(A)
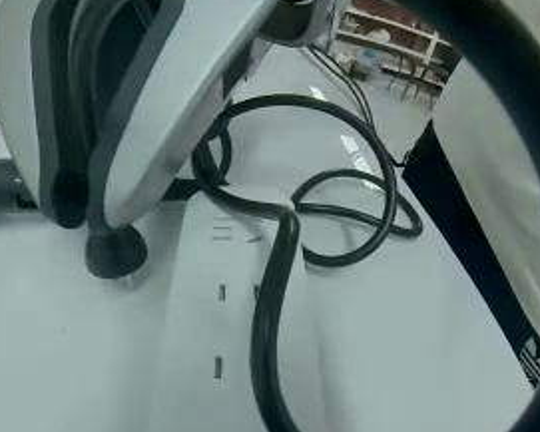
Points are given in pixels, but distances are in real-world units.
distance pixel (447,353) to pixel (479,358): 25 millimetres.
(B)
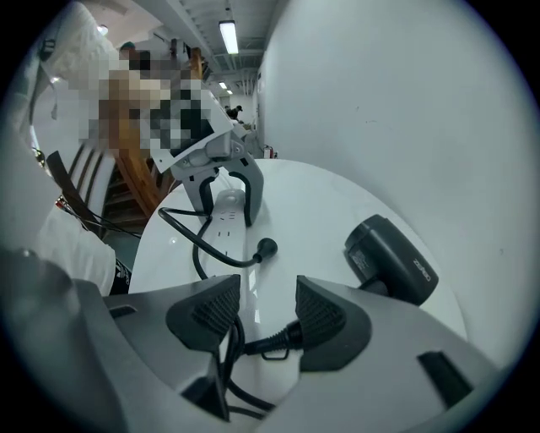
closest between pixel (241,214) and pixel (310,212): Pixel (241,214).
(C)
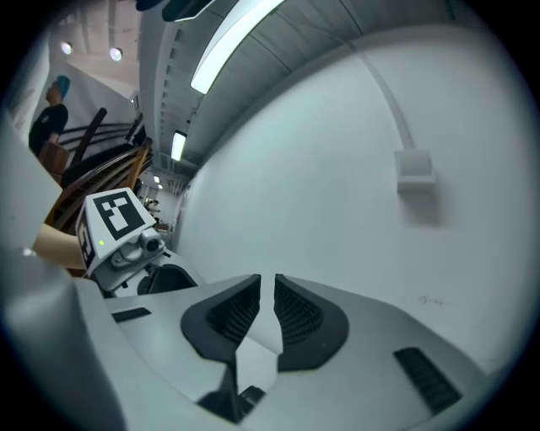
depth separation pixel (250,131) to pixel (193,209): 880 millimetres.
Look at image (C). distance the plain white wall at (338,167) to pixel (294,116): 446 millimetres.
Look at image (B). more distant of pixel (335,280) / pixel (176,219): Pixel (176,219).
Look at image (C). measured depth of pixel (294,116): 575 millimetres.
